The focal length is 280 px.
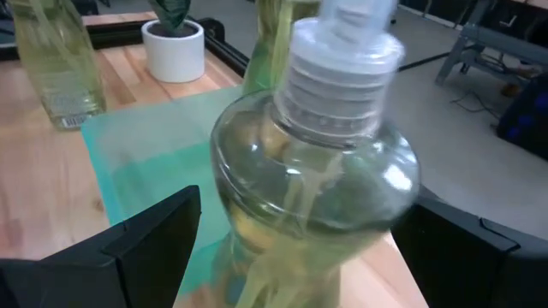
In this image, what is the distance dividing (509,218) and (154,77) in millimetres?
1799

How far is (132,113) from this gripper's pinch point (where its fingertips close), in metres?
0.248

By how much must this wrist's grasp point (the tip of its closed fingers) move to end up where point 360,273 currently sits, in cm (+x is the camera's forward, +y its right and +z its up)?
(15.1, 7.2, -9.4)

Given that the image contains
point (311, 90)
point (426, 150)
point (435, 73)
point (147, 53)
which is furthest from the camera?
point (435, 73)

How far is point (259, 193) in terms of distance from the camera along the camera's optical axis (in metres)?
0.082

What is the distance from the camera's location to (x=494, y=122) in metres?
2.145

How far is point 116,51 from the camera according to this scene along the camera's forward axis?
52.4cm

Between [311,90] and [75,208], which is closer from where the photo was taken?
[311,90]

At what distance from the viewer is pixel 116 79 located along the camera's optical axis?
1.480ft

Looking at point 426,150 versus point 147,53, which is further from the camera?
point 426,150

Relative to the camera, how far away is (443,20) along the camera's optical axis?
12.447 feet

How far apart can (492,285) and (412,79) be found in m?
2.875

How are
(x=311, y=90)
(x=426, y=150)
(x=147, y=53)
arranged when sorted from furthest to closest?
(x=426, y=150) > (x=147, y=53) > (x=311, y=90)

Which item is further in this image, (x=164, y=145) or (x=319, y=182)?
(x=164, y=145)

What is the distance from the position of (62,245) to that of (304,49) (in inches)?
11.12

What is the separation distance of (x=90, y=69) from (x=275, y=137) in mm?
342

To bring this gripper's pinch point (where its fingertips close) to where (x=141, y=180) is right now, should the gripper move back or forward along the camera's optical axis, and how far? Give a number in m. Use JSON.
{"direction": "forward", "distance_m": 0.200}

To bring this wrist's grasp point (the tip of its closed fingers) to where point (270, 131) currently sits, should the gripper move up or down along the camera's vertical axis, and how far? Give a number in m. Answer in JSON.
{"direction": "up", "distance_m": 0.025}

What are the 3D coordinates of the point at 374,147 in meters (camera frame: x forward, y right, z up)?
(0.087, 0.032, 0.002)

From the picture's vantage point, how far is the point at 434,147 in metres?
1.819

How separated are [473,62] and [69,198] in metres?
3.029

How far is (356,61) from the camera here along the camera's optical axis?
0.069 m

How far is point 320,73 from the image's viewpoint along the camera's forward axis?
72 mm

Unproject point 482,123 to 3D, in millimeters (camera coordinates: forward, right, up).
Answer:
(2116, 1606, 231)

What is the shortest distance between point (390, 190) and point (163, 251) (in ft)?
0.221

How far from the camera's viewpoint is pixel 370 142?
0.282ft

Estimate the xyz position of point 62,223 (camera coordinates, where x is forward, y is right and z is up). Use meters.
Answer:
(0.260, -0.198, -0.066)
